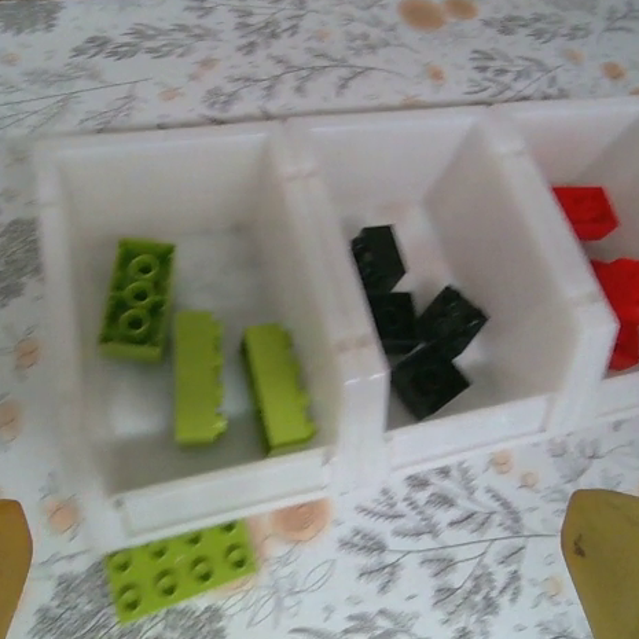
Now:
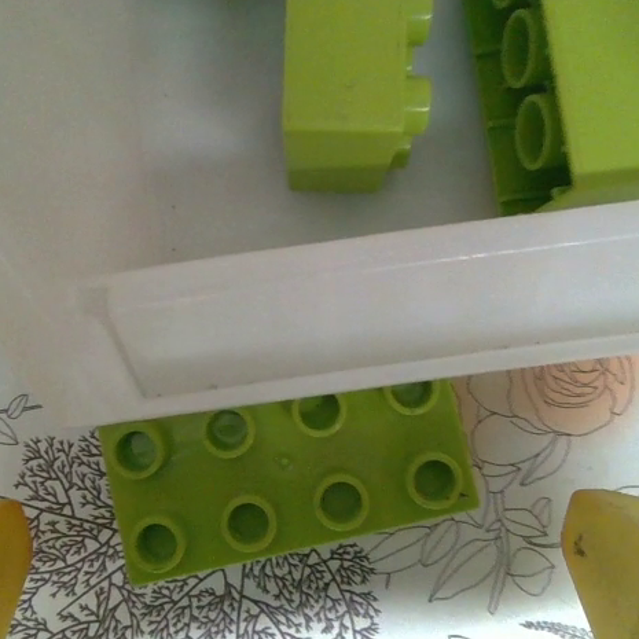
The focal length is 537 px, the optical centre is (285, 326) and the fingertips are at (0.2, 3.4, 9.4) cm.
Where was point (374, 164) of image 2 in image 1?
[207, 441]
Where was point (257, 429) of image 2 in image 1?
[169, 548]
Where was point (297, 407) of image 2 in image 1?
[184, 537]
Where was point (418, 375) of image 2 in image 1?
[227, 518]
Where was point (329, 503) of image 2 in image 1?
[198, 575]
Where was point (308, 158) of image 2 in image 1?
[184, 441]
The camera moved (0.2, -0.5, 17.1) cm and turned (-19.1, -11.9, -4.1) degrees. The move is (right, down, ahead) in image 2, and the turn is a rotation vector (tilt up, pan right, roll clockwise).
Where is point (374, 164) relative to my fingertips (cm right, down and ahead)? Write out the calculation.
Same point in image 1: (207, 441)
Lens distortion: small
With the camera's turn undone = (207, 441) rotated by (19.1, 11.9, 4.1) degrees = (319, 257)
Parallax in y = 257 - 164 = 93 px
Pixels from centre = 257 - 326 = -69 px
Depth = (focal length * move down - pixels from centre * move ahead) / parallax = (537 * (-0.5) - (-69) * 17.1) / 93 = (-268.5 - (-1179.9)) / 93 = 911.4 / 93 = 9.8 cm
Right of the camera = (x - centre x) * depth / focal length = (374 - 285) * 9.8 / 537 = 1.6 cm
Down from the camera = (y - centre y) * depth / focal length = (164 - 326) * 9.8 / 537 = -3.0 cm
Offset = (right, down, depth) - fingertips = (1.6, -3.0, 9.8) - (0.2, 3.4, 9.4) = (1.4, -6.4, 0.4) cm
If I closed now, would that point be between the fingertips? no
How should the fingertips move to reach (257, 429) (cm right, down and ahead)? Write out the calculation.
Same point in image 1: (169, 548)
Lens distortion: small
With the camera's turn undone = (169, 548) rotated by (19.1, 11.9, 4.1) degrees = (279, 350)
Parallax in y = 350 - 429 = -79 px
Pixels from centre = 350 - 326 = 24 px
Depth = (focal length * move down - pixels from centre * move ahead) / parallax = (537 * (-0.5) - 24 * 17.1) / (-79) = (-268.5 - 410.4) / (-79) = -678.9 / (-79) = 8.6 cm
Right of the camera = (x - centre x) * depth / focal length = (257 - 285) * 8.6 / 537 = -0.4 cm
Down from the camera = (y - centre y) * depth / focal length = (429 - 326) * 8.6 / 537 = 1.6 cm
Offset = (right, down, depth) - fingertips = (-0.4, 1.6, 8.6) - (0.2, 3.4, 9.4) = (-0.6, -1.8, -0.8) cm
If I closed now, would that point be between the fingertips? no
